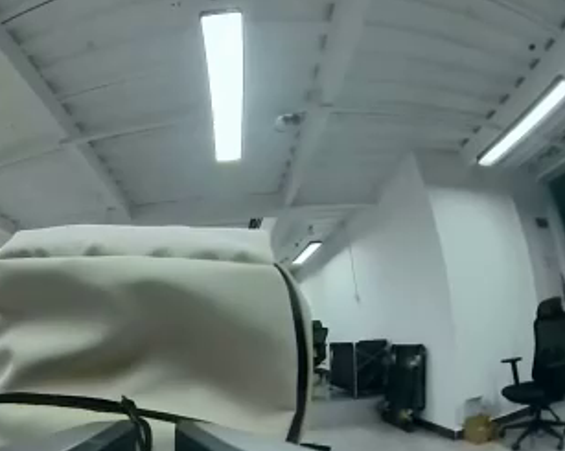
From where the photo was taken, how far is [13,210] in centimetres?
248.7

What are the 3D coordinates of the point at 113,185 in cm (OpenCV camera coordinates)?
(-176.8, -52.3, 266.1)

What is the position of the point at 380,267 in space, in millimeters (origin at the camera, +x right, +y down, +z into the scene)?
(1276, 506, 3815)

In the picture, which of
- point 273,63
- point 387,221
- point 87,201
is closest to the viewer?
point 273,63

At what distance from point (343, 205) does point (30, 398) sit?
156.94 inches

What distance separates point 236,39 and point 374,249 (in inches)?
125.08

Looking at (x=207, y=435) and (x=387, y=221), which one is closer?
(x=207, y=435)

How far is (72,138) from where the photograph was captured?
1.79 m

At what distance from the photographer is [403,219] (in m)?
3.41

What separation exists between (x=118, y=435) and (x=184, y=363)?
10.3cm

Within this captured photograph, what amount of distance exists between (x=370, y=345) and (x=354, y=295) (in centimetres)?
98.4

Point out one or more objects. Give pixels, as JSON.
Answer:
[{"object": "zipper pull cord", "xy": [146, 437]}]

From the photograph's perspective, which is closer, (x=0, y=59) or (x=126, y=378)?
(x=126, y=378)

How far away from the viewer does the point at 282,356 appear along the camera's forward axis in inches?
7.51

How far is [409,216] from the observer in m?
3.32

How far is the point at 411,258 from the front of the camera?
3267 millimetres

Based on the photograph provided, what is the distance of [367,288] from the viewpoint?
13.339ft

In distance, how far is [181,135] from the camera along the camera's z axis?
8.082 ft
